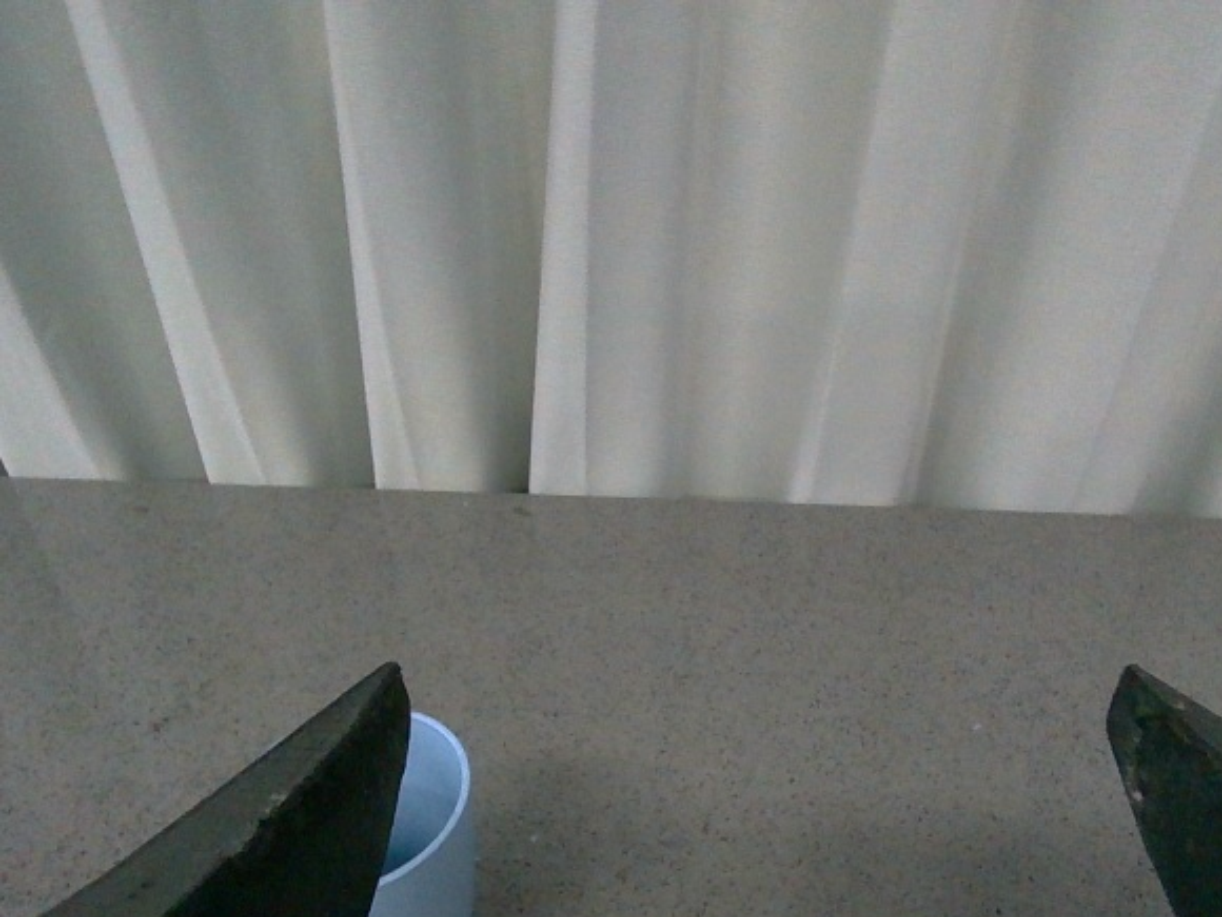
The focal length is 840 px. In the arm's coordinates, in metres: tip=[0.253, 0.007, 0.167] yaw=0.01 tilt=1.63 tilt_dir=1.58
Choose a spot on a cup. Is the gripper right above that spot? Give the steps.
Cup: at (422, 865)
Where the gripper would land: below the picture
Gap right in the picture ~ -0.085 m
Gap up in the picture ~ 0.110 m
Picture right, in the arm's axes = (cos(yaw), sin(yaw)) = (cos(0.01), sin(0.01)) = (1.000, 0.010)
Picture up, in the arm's axes = (-sin(yaw), cos(yaw)) = (-0.010, 1.000)
Move = gap right * picture right + gap up * picture up = -0.085 * (1.000, 0.010) + 0.110 * (-0.010, 1.000) = (-0.086, 0.109) m
Goal = tip + move = (0.253, 0.007) + (-0.086, 0.109) = (0.167, 0.116) m
Length of the move = sqrt((-0.086)**2 + 0.109**2) = 0.139 m
Lined up (within 0.02 m)? 0.139 >= 0.02, so no
